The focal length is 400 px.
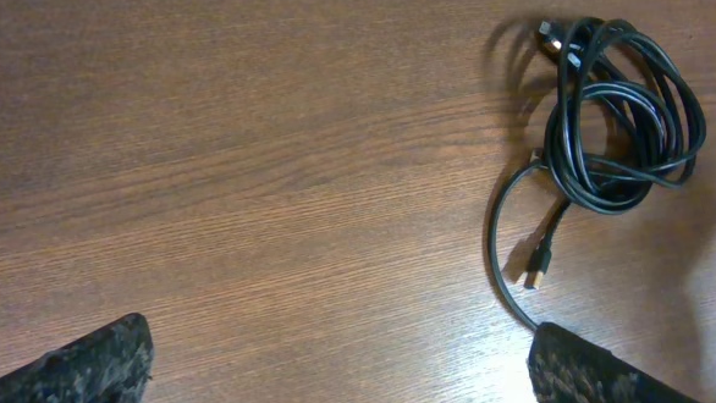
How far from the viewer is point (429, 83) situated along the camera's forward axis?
0.294m

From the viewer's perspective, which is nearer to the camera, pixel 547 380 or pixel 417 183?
pixel 547 380

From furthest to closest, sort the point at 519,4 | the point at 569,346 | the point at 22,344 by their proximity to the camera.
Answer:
the point at 519,4, the point at 22,344, the point at 569,346

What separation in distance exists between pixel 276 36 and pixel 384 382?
0.250 metres

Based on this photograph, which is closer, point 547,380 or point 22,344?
point 547,380

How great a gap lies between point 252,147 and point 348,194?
0.072 metres

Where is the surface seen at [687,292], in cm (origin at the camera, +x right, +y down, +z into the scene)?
(27.2, 7.5, 33.1)

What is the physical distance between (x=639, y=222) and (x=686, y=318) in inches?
3.47

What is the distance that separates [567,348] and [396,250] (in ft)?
0.644

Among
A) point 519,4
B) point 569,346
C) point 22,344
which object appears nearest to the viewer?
point 569,346

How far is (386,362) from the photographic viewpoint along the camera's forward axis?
0.273m

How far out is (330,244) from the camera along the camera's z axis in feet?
0.885

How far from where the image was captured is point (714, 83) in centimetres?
35.3

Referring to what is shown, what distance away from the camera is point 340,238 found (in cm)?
27.2

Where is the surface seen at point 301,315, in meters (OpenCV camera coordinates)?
(-0.038, 0.076, 0.263)

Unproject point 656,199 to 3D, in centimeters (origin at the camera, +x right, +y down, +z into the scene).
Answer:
(24.7, -0.2, 33.1)

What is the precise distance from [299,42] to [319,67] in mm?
22

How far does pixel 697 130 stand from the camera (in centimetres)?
31.4

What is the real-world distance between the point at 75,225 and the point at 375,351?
20.8cm

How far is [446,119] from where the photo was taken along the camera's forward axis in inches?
11.61

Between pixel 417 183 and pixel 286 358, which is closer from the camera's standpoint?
pixel 286 358

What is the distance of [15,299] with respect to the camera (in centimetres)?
22.7

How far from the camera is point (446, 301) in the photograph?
0.936 ft
